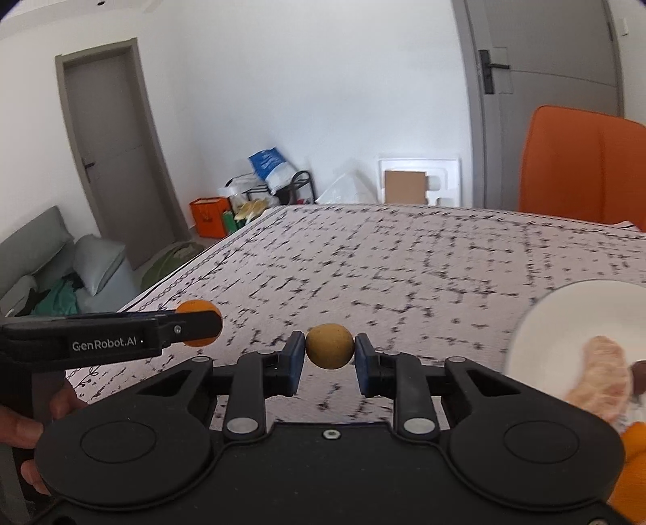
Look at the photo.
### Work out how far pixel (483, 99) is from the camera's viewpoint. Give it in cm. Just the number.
116.7

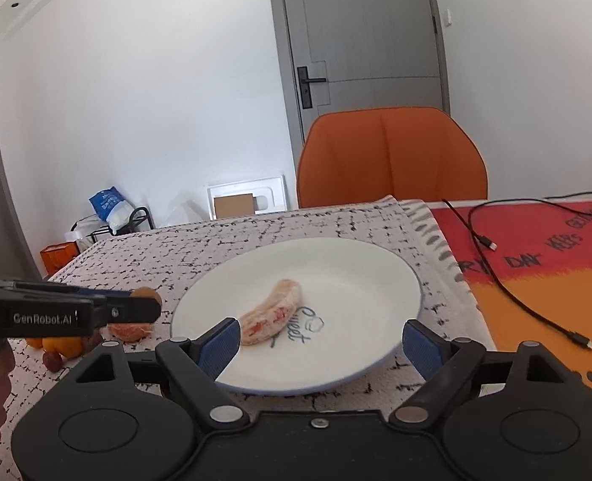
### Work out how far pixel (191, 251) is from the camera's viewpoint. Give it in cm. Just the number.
45.3

